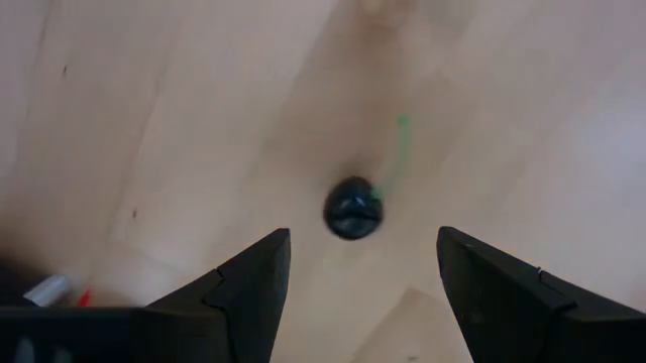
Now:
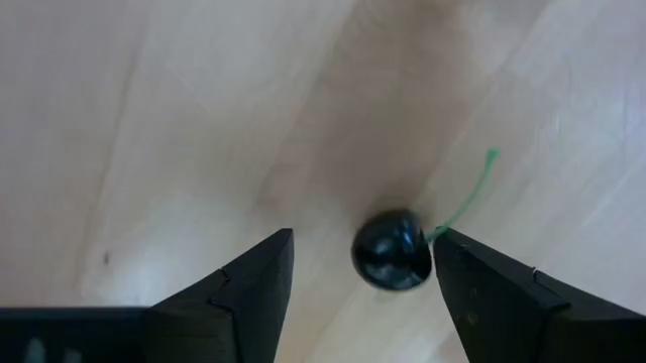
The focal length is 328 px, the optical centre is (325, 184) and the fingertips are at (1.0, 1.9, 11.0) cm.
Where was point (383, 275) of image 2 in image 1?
[346, 227]
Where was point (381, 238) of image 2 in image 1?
[344, 200]
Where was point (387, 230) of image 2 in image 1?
[348, 195]
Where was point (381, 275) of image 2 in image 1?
[345, 227]
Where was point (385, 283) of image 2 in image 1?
[345, 233]
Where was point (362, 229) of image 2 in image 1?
[329, 191]
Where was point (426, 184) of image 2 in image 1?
[378, 158]
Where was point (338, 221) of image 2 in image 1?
[312, 185]
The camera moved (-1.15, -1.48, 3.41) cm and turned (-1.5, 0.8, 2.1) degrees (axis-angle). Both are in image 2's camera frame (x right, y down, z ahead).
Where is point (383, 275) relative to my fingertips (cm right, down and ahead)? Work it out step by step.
Match in image 1: (346, 227)
Lens distortion: small
Corrected for the turn = (346, 227) rotated by (1.5, -0.8, -2.1) degrees = (343, 218)
Shift in y = 218 - 275 = -57 px
Pixels from centre = 218 - 184 = 34 px
Depth = (focal length · move down - pixels from centre · move ahead) / shift = (328 · (-1.48) - 34 · 3.41) / (-57) = (-485.44 - 115.94) / (-57) = -601.38 / (-57) = 10.6 cm
Right of the camera = (x - centre x) · depth / focal length = (383 - 325) · 10.6 / 328 = 1.9 cm
Down from the camera = (y - centre y) · depth / focal length = (275 - 184) · 10.6 / 328 = 2.9 cm
Offset = (right, down, depth) - fingertips = (1.9, 2.9, 10.6) - (1.0, 1.9, 11.0) = (0.9, 1.0, -0.4) cm
If I closed now, would that point be between the fingertips? yes
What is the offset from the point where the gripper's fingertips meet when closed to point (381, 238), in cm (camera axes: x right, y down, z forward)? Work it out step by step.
Match in image 1: (344, 200)
Lens distortion: small
Corrected for the turn = (344, 200) rotated by (1.5, -0.8, -2.1) degrees = (340, 191)
Shift in y = 191 - 238 = -47 px
Pixels from centre = 191 - 184 = 7 px
Depth = (focal length · move down - pixels from centre · move ahead) / shift = (328 · (-1.48) - 7 · 3.41) / (-47) = (-485.44 - 23.87) / (-47) = -509.31 / (-47) = 10.8 cm
Right of the camera = (x - centre x) · depth / focal length = (381 - 325) · 10.8 / 328 = 1.8 cm
Down from the camera = (y - centre y) · depth / focal length = (238 - 184) · 10.8 / 328 = 1.8 cm
Offset = (right, down, depth) - fingertips = (1.8, 1.8, 10.8) - (1.0, 1.9, 11.0) = (0.8, -0.1, -0.2) cm
If I closed now, would that point be between the fingertips? yes
